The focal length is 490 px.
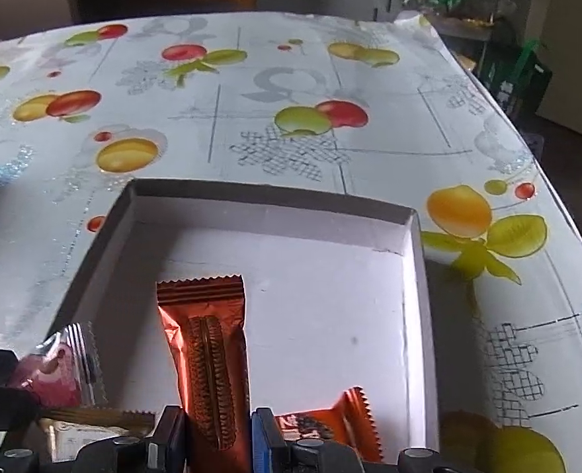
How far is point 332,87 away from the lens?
0.514 m

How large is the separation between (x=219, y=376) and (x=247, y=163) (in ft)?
0.919

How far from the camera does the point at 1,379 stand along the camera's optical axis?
5.98 inches

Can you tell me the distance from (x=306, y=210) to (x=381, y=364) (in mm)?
113

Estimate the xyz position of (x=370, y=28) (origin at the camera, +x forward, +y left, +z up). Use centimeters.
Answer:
(66.6, -12.2, 30.3)

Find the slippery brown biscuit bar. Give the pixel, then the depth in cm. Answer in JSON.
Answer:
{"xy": [210, 352], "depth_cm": 15.1}

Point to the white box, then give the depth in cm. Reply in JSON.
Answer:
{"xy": [422, 312], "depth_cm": 26.1}

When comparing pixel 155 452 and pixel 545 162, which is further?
pixel 545 162

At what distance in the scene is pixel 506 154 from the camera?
40.3cm

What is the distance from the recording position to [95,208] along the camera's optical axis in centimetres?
35.9

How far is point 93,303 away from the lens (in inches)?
10.87

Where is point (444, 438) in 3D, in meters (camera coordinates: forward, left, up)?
(0.239, -0.085, -0.105)

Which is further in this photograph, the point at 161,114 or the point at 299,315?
the point at 161,114

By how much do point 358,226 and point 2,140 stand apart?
0.364m

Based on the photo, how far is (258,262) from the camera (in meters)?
0.319

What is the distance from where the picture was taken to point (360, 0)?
4.780 feet

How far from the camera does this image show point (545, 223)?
13.35 inches

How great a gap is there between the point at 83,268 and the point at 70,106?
29.3 cm

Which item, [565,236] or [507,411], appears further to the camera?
[565,236]
